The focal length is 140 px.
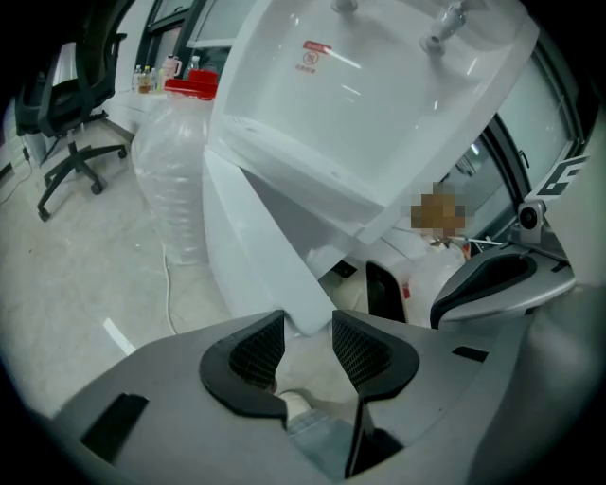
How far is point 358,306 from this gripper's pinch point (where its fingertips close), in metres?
0.328

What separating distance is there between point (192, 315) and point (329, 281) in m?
0.535

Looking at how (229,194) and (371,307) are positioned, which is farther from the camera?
(371,307)

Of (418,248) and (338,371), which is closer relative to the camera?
(338,371)

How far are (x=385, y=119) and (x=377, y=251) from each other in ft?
1.644

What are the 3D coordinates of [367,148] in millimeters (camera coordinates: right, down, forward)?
(73, -108, 142)

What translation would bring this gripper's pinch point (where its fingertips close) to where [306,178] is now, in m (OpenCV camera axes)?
(-0.007, -0.116, 0.028)

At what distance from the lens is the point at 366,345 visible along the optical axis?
0.057 metres

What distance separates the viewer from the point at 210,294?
0.391 metres

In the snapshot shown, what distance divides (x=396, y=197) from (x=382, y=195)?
1.8 centimetres

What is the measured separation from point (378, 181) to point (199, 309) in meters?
0.531

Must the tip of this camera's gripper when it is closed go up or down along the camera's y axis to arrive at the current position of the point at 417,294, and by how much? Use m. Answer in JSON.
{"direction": "down", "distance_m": 0.138}

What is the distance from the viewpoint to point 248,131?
13.1 cm

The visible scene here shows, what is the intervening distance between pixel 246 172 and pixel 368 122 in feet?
0.530

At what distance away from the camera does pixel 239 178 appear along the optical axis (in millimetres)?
134

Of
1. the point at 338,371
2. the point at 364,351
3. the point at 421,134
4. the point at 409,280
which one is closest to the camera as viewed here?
the point at 364,351

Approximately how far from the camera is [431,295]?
1.235 feet

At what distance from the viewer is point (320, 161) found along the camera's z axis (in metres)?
0.147

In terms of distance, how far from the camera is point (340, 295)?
0.507 m

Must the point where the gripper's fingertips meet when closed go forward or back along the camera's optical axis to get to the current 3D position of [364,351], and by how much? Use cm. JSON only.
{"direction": "back", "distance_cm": 5.1}

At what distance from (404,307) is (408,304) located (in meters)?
0.017

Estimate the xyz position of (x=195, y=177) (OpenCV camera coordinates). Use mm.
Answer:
(-220, -127, 232)

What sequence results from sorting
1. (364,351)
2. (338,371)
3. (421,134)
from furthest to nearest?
(338,371), (421,134), (364,351)

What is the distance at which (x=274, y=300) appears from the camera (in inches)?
4.02

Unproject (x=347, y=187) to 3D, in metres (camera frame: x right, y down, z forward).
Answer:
(0.042, -0.053, 0.133)

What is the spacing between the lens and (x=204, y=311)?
353 millimetres

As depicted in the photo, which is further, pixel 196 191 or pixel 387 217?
pixel 196 191
